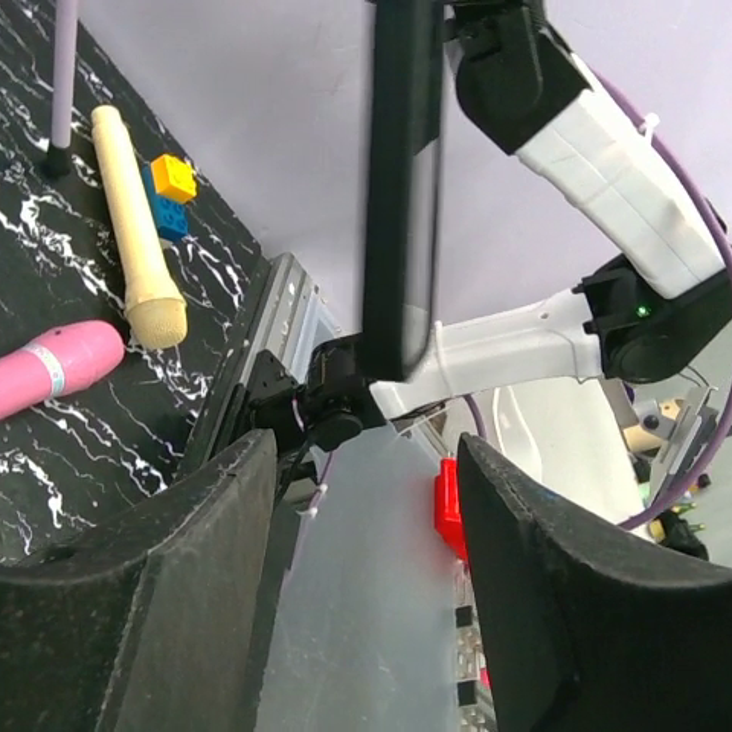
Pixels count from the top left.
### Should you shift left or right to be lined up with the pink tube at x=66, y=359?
left

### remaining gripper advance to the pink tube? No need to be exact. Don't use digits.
one hundred seventy-one millimetres

